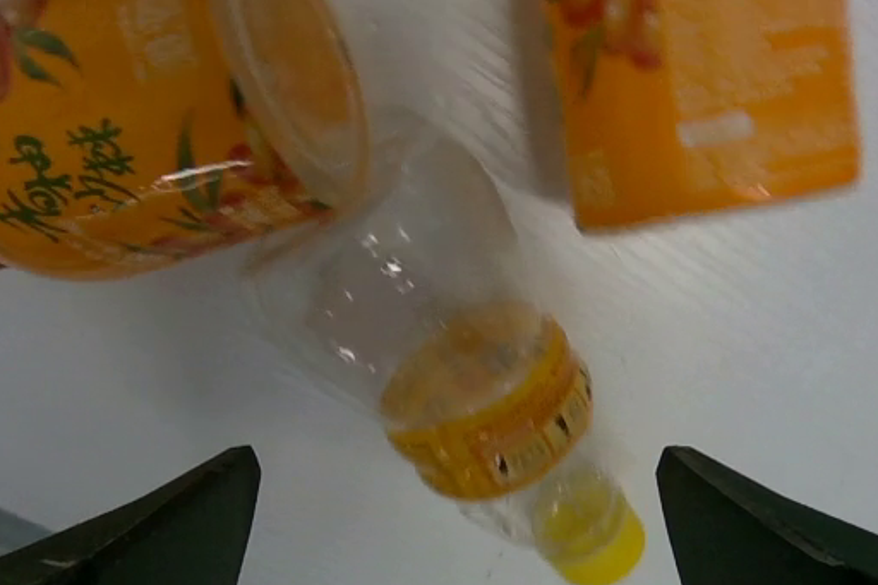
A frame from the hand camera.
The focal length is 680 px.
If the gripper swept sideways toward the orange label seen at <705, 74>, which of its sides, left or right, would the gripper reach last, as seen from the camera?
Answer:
right
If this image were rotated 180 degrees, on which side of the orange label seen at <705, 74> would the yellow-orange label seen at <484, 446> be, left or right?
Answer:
right
